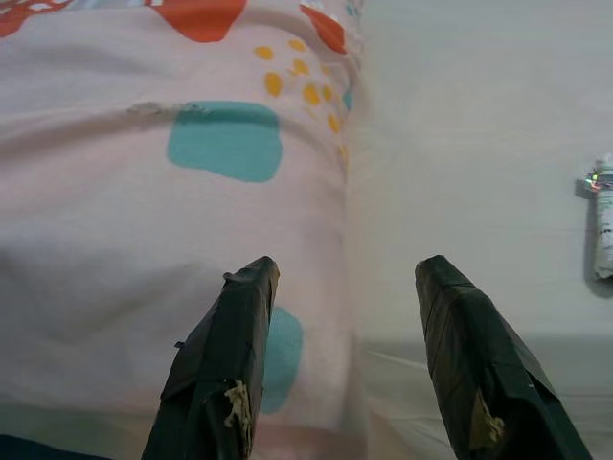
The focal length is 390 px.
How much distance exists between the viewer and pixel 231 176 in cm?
16.6

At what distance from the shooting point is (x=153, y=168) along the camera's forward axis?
157mm

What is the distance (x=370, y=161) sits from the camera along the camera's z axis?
0.359 m

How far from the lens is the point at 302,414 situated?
0.135 m

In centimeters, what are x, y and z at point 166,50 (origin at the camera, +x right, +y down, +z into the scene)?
(-7.3, -9.0, 19.8)

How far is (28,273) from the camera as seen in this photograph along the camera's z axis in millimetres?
142

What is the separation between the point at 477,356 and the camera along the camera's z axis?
2.73 inches

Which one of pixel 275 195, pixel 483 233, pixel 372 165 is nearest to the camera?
pixel 275 195

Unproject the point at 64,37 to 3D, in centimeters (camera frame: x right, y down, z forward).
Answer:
(-11.6, -8.9, 18.3)

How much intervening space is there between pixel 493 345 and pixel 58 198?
0.154 m

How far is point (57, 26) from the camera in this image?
0.615 feet

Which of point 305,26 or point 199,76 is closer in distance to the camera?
point 199,76

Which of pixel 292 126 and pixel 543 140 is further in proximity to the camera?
pixel 543 140

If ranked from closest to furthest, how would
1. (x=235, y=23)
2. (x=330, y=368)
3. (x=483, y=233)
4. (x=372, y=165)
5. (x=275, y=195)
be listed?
1. (x=330, y=368)
2. (x=275, y=195)
3. (x=235, y=23)
4. (x=483, y=233)
5. (x=372, y=165)

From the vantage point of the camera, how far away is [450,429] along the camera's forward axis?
0.081 m

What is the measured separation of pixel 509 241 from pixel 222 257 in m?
0.228

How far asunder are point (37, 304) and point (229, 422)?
0.117 metres

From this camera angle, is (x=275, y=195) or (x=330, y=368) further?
(x=275, y=195)

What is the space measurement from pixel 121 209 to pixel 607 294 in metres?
0.292

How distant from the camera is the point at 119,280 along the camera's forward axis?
144 millimetres

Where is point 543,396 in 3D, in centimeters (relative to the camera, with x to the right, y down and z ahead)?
(4.0, 2.9, 6.4)

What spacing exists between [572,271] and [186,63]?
0.277 meters

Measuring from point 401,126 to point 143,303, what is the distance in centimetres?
32.4
